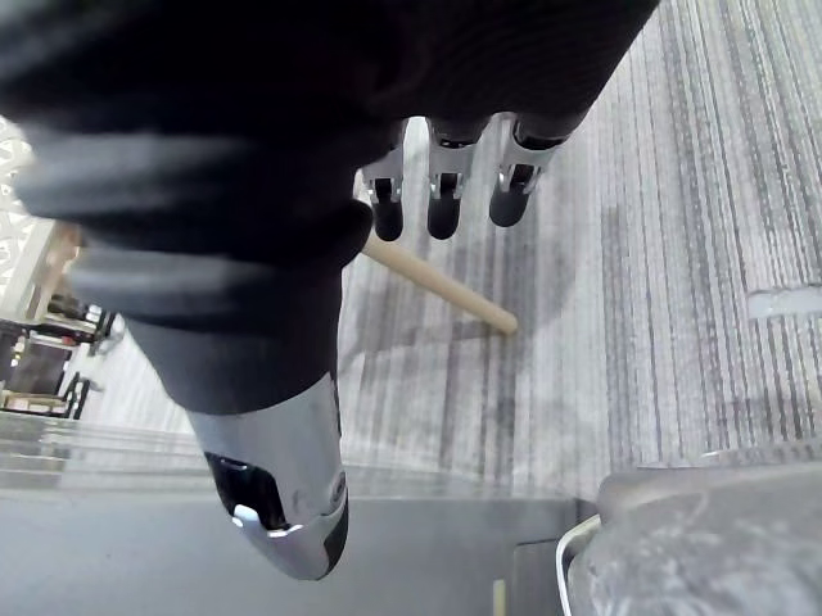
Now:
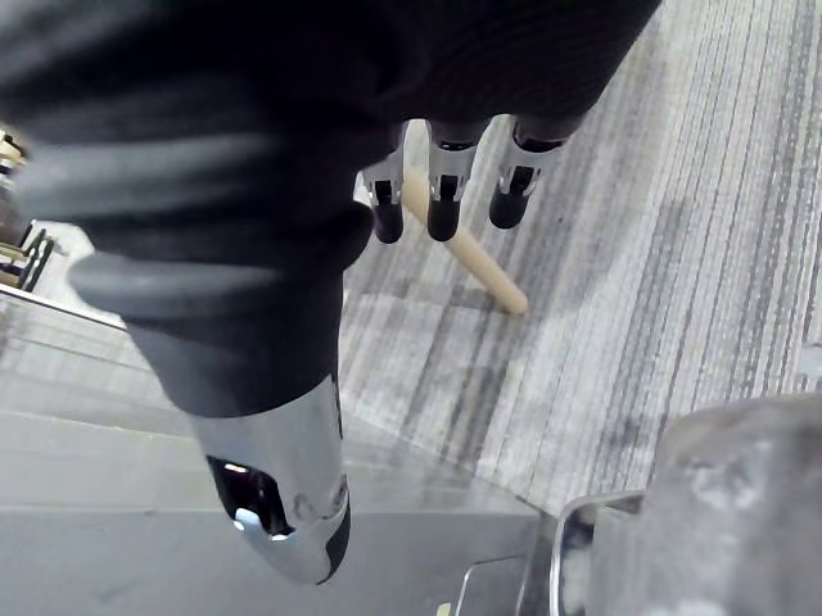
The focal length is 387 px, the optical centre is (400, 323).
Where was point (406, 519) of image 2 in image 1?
[451, 517]
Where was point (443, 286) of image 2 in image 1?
[444, 326]
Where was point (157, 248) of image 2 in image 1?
on the gripper
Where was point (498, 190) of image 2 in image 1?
on the gripper
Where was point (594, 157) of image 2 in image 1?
[537, 191]
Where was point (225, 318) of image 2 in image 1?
on the gripper
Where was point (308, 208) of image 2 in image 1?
on the gripper
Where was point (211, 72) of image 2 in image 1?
on the gripper
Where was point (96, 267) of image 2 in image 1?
on the gripper
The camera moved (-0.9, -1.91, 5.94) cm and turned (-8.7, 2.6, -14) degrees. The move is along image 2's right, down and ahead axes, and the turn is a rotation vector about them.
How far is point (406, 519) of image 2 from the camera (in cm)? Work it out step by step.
Match in image 1: (451, 517)
Lens distortion: small
Corrected for the turn = (451, 517) rotated by (8.7, -2.6, 14) degrees = (392, 452)
Shift in y = 452 - 519 = -67 px
Pixels from centre = 452 - 323 = 129 px
Depth = (focal length * move down - pixels from centre * move ahead) / shift = (387 * (-1.91) - 129 * 5.94) / (-67) = (-739.17 - 766.26) / (-67) = -1505.43 / (-67) = 22.5 cm
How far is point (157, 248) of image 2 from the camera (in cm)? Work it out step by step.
Match in image 1: it moves with the camera, so can't triangulate
Depth by eye: about 5.1 cm
